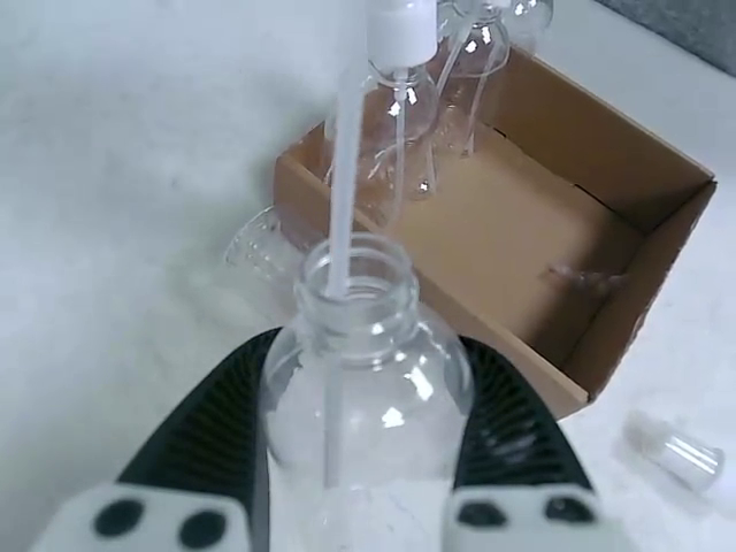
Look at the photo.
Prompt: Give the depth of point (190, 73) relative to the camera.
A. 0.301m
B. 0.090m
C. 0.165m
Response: A. 0.301m

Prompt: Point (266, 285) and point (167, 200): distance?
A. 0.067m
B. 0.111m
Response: A. 0.067m

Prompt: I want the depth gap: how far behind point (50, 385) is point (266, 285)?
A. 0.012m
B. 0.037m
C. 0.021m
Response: B. 0.037m

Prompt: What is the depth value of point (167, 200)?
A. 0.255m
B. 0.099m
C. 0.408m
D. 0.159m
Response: A. 0.255m

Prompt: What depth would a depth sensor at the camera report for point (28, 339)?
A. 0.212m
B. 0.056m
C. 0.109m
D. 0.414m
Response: A. 0.212m

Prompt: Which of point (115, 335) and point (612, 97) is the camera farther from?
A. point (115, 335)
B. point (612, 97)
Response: B. point (612, 97)

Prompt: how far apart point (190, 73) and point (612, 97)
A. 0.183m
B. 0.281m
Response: B. 0.281m

